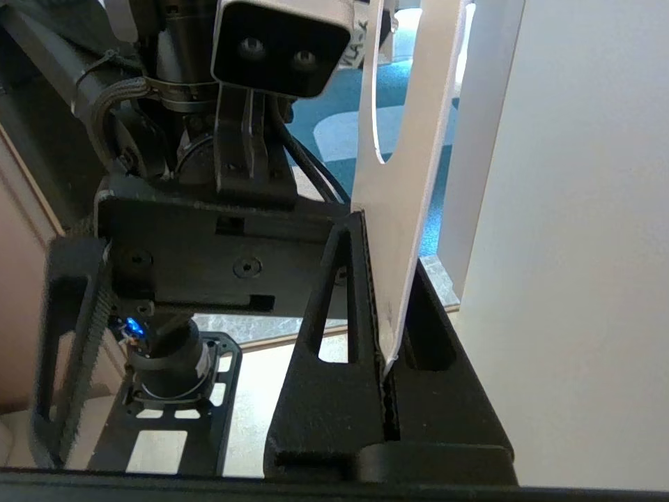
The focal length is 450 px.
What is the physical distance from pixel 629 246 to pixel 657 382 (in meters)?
0.128

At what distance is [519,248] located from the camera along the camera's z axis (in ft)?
2.516

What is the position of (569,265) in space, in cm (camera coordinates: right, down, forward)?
(29.6, 1.8, 57.3)

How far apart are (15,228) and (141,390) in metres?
0.419

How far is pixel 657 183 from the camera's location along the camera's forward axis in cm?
40.1

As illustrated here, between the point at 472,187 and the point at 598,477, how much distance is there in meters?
0.705

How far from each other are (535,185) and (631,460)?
39.7 cm

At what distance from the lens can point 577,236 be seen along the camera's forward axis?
55.6cm

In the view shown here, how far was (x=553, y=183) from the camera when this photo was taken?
62.4cm

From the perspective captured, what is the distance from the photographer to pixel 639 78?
42.5cm

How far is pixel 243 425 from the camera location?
1.076 m

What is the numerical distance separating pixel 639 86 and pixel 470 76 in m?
0.637

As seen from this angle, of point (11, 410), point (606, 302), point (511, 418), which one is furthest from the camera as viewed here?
point (11, 410)

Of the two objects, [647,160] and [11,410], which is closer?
[647,160]

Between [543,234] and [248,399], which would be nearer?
[543,234]

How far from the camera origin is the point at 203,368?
56.0 centimetres

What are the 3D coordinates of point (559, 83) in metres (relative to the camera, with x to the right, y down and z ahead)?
(0.296, -0.221, 0.598)

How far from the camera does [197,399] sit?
1.806 ft

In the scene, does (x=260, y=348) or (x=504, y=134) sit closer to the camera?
(x=504, y=134)

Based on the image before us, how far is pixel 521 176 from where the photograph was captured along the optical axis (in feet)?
2.467

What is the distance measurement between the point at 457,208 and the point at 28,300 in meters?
1.014

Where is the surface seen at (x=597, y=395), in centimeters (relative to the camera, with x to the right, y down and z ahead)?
(29.3, 16.1, 50.5)

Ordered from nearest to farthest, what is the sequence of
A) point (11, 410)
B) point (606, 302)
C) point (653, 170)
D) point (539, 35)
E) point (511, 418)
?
1. point (653, 170)
2. point (606, 302)
3. point (539, 35)
4. point (511, 418)
5. point (11, 410)
